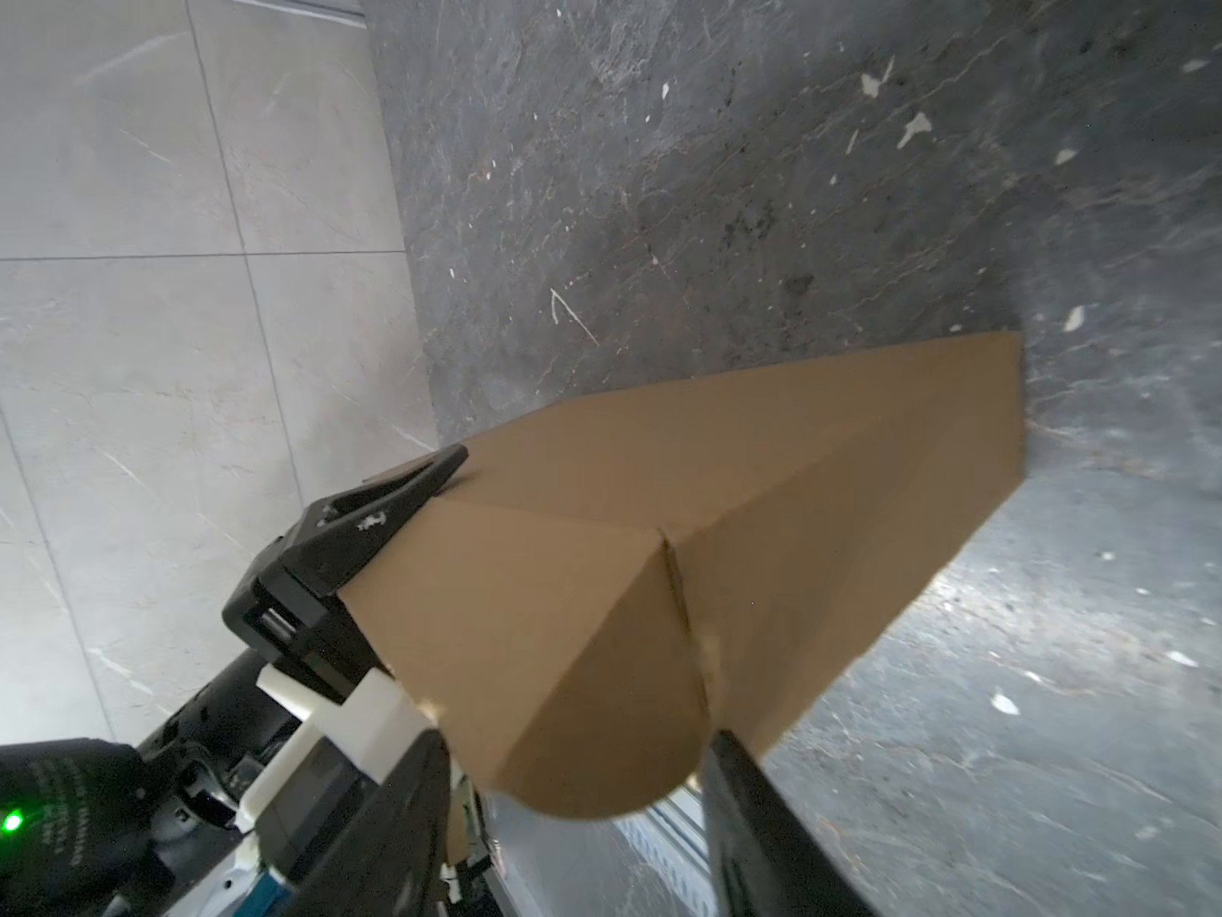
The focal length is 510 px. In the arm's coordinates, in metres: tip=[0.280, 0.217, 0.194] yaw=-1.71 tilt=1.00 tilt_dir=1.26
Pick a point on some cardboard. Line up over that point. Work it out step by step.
Cardboard: at (672, 545)
Going straight down, the gripper lands at: (983, 513)
Gap right in the picture ≈ 0.005 m (measured parallel to the ground, though from here the point appears left of the landing spot)
Gap up in the picture ≈ 0.036 m (measured parallel to the ground, though from here the point appears below the landing spot)
Picture right, in the arm's axes = (cos(yaw), sin(yaw)) = (cos(-1.71), sin(-1.71)) = (-0.139, -0.990)
Picture up, in the arm's axes = (-sin(yaw), cos(yaw)) = (0.990, -0.139)
Move = gap right · picture right + gap up · picture up = 0.005 · (-0.139, -0.990) + 0.036 · (0.990, -0.139) = (0.035, -0.010) m
New position = tip + move = (0.280, 0.217) + (0.035, -0.010) = (0.315, 0.207) m
Distance to move = √(0.035² + (-0.010)²) = 0.036 m
Lined up before moving (within 0.02 m)? 0.036 ≥ 0.02, so no
